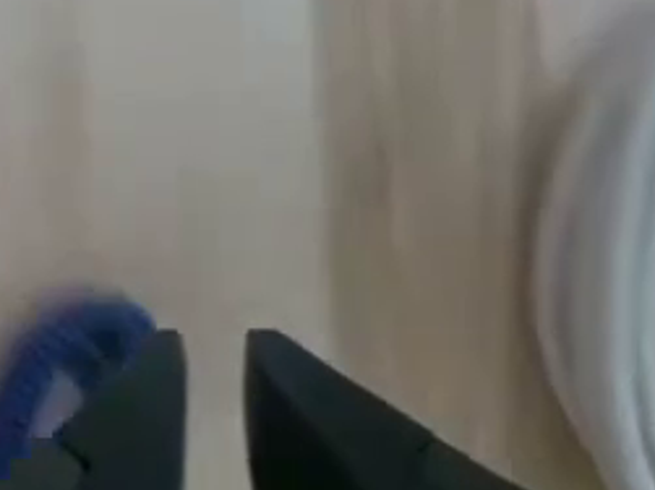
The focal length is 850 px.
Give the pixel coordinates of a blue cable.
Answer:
(45, 376)

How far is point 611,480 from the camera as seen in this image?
0.20 m

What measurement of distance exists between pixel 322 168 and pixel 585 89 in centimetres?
6.0

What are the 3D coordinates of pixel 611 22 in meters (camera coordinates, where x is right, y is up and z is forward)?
(0.058, 0.047, 0.193)

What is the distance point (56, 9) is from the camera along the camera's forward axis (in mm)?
149

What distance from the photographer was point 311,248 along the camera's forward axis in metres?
0.17

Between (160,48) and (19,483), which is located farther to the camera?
(160,48)

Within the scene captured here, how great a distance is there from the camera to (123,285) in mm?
158

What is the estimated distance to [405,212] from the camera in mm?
178

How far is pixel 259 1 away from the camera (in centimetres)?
16.4

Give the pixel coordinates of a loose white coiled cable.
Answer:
[632,272]

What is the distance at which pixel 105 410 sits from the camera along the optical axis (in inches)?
3.07

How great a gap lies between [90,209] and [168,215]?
15 millimetres

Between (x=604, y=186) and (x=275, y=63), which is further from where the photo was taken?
(x=604, y=186)

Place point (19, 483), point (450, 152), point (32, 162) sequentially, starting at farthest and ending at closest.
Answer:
point (450, 152), point (32, 162), point (19, 483)

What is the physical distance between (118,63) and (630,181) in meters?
0.11

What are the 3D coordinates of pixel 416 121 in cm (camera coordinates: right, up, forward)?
(1.7, 2.5, 17.8)

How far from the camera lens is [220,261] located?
0.16m

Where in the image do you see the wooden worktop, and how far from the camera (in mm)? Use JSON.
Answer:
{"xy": [82, 37], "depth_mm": 152}

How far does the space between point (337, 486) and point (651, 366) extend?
5.71 inches
